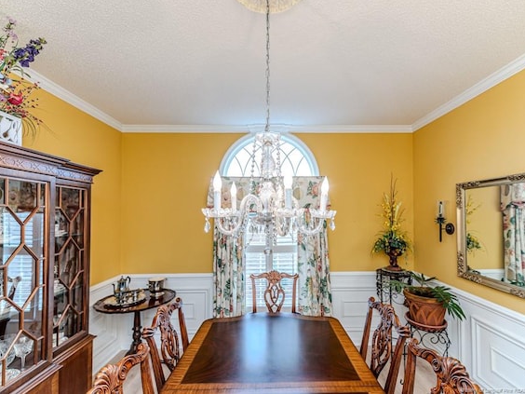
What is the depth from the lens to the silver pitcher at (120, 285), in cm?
277.9
